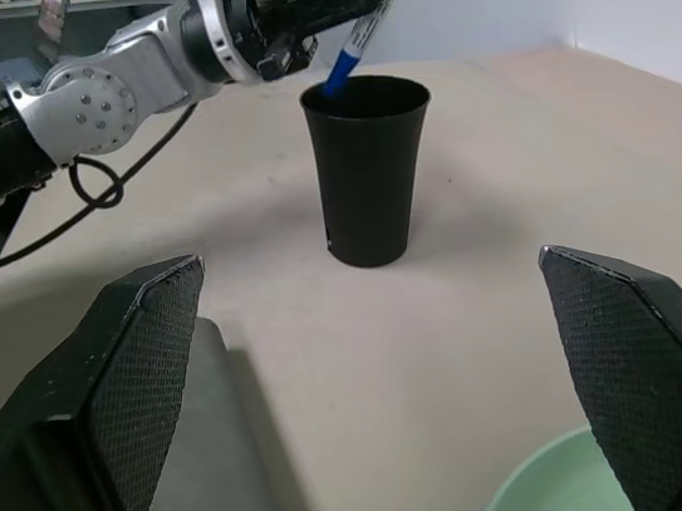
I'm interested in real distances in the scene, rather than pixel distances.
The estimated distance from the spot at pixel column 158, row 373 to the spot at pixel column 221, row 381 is 18.8 centimeters.
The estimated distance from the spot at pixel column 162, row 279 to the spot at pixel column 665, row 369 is 7.6 centimeters.
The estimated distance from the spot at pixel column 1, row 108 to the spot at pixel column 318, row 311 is 21.3 centimeters.
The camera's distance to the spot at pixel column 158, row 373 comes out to 7.7 centimeters.
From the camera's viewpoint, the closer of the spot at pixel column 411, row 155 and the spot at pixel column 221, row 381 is the spot at pixel column 221, row 381.
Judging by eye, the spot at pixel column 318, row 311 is 30.5 centimeters from the camera.
